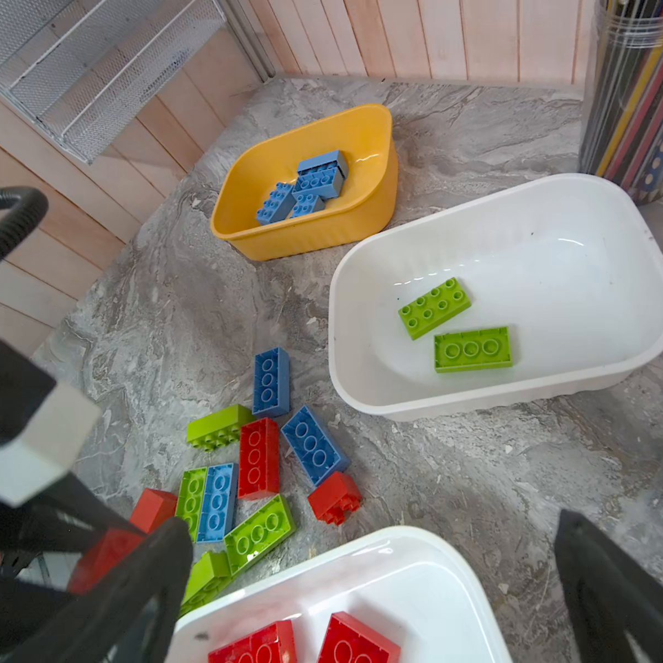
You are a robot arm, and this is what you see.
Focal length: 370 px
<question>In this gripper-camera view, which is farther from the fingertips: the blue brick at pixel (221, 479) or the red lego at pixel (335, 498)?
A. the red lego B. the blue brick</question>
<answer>B.</answer>
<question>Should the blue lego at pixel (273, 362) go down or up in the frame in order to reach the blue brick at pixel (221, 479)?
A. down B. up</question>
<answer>A.</answer>
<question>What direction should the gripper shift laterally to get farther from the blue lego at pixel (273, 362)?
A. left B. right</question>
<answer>B.</answer>
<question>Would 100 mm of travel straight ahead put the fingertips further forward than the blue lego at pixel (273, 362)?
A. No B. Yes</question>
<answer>A.</answer>
